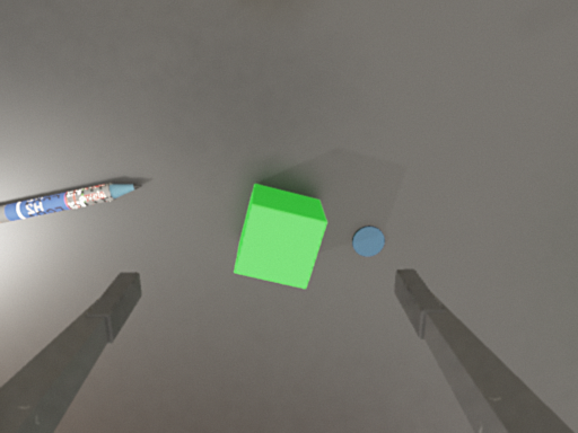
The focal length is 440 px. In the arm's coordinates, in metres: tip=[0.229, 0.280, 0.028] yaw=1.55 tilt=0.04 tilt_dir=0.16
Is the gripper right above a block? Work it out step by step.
Block: at (280, 237)
Where the gripper would land: (270, 180)
Offset right in the picture ≈ 0.004 m
Offset up in the picture ≈ -0.019 m
Picture right, in the arm's axes = (cos(yaw), sin(yaw)) = (cos(1.55), sin(1.55)) = (0.021, 1.000)
Picture up, in the arm's axes = (-sin(yaw), cos(yaw)) = (-1.000, 0.021)
Move = offset right * picture right + offset up * picture up = 0.004 * (0.021, 1.000) + (-0.019) * (-1.000, 0.021) = (0.019, 0.004) m
Target = tip + move = (0.229, 0.280) + (0.019, 0.004) = (0.248, 0.284) m
Length of the move = sqrt(0.019^2 + 0.004^2) = 0.019 m
Lined up (within 0.02 m)? 0.019 < 0.02, so yes
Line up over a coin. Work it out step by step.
Coin: at (368, 240)
Where the gripper would land: (270, 180)
Offset right in the picture ≈ 0.058 m
Offset up in the picture ≈ -0.037 m
Picture right, in the arm's axes = (cos(yaw), sin(yaw)) = (cos(1.55), sin(1.55)) = (0.021, 1.000)
Picture up, in the arm's axes = (-sin(yaw), cos(yaw)) = (-1.000, 0.021)
Move = offset right * picture right + offset up * picture up = 0.058 * (0.021, 1.000) + (-0.037) * (-1.000, 0.021) = (0.038, 0.057) m
Target = tip + move = (0.229, 0.280) + (0.038, 0.057) = (0.267, 0.337) m
Length of the move = sqrt(0.038^2 + 0.057^2) = 0.069 m
Lined up before moving (within 0.02 m)? 0.069 >= 0.02, so no
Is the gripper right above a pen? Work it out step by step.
Pen: at (63, 201)
Where the gripper would land: (270, 180)
Offset right in the picture ≈ -0.114 m
Offset up in the picture ≈ -0.008 m
Picture right, in the arm's axes = (cos(yaw), sin(yaw)) = (cos(1.55), sin(1.55)) = (0.021, 1.000)
Picture up, in the arm's axes = (-sin(yaw), cos(yaw)) = (-1.000, 0.021)
Move = offset right * picture right + offset up * picture up = -0.114 * (0.021, 1.000) + (-0.008) * (-1.000, 0.021) = (0.006, -0.114) m
Target = tip + move = (0.229, 0.280) + (0.006, -0.114) = (0.235, 0.166) m
Length of the move = sqrt(0.006^2 + (-0.114)^2) = 0.114 m
Lined up (within 0.02 m)? 0.114 >= 0.02, so no
